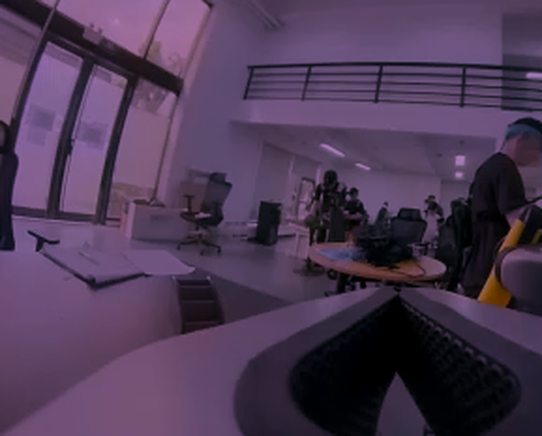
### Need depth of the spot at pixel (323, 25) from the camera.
~454 centimetres

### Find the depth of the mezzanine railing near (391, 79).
~380 centimetres

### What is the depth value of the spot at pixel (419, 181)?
~507 centimetres

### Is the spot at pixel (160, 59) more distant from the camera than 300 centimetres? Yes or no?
Yes

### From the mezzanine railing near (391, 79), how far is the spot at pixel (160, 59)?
~375 centimetres

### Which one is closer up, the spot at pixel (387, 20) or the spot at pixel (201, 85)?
The spot at pixel (387, 20)

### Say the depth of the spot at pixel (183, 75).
~474 centimetres

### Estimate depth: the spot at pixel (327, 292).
~326 centimetres

